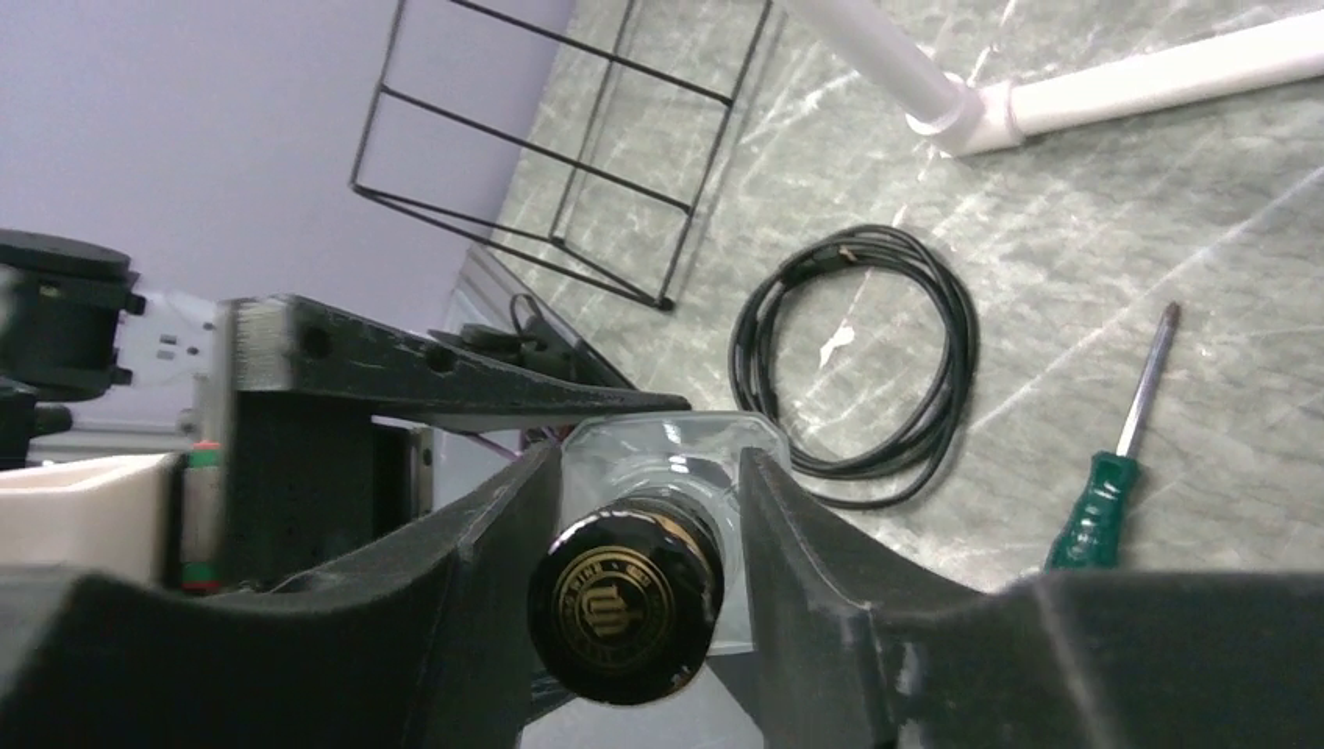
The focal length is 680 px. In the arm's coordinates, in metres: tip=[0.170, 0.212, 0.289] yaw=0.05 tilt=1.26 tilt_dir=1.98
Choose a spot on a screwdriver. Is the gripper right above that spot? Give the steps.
Screwdriver: at (1087, 542)
Going straight down, the gripper lands at: (1078, 494)
Gap right in the image ≈ 0.008 m
Gap up in the image ≈ -0.022 m
Image right, in the arm's axes = (cos(yaw), sin(yaw)) = (cos(0.05), sin(0.05)) = (0.999, 0.050)
Image up, in the arm's axes = (-sin(yaw), cos(yaw)) = (-0.050, 0.999)
Move = gap right × image right + gap up × image up = 0.008 × (0.999, 0.050) + (-0.022) × (-0.050, 0.999) = (0.009, -0.022) m
New position = tip + move = (0.170, 0.212) + (0.009, -0.022) = (0.179, 0.190) m
Distance to move = √(0.009² + (-0.022)²) = 0.024 m
Lined up (within 0.02 m)? 0.024 ≥ 0.02, so no
